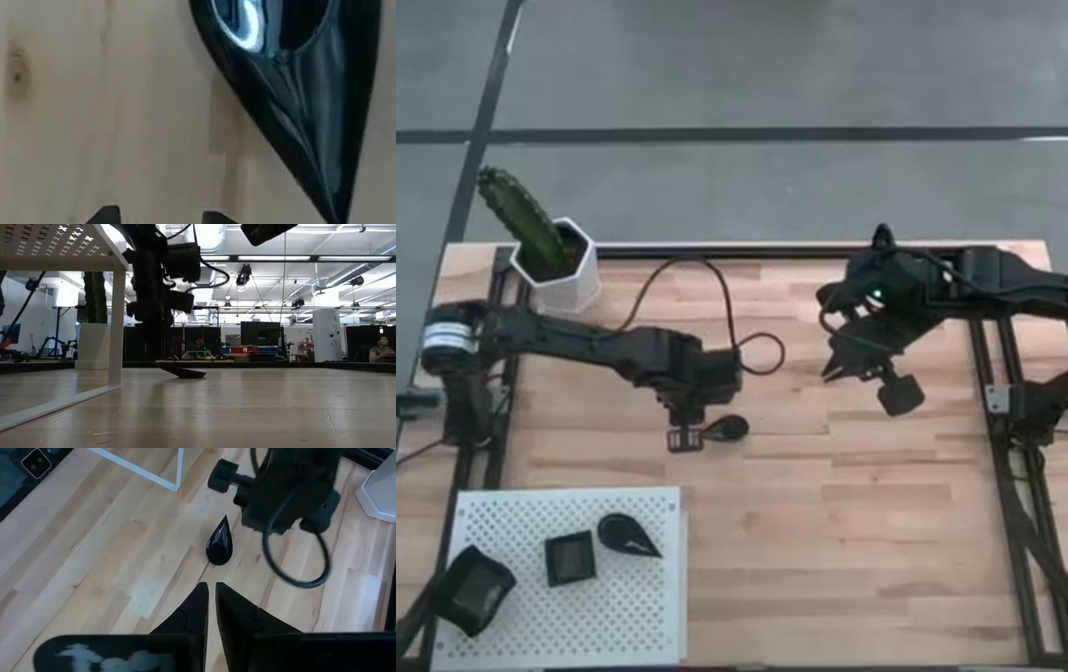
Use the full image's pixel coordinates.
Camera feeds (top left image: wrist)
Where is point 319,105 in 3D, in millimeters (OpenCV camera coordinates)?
(32, -1, 125)

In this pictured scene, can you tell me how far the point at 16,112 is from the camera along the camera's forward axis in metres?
0.134

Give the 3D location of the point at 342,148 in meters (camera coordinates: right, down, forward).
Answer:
(0.038, 0.010, 0.126)

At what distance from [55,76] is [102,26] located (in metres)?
0.021

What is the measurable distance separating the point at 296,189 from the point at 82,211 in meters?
0.070

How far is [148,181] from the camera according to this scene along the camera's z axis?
140mm

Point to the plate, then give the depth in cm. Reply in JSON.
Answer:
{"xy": [286, 25], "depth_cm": 12.5}

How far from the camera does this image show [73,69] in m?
0.135

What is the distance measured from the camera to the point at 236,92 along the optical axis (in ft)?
0.428

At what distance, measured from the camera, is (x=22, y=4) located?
0.131m

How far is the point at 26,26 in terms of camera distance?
0.432ft

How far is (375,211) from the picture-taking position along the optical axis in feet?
0.489

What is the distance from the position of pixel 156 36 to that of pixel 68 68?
0.029m

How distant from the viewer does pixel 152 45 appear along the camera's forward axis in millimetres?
137
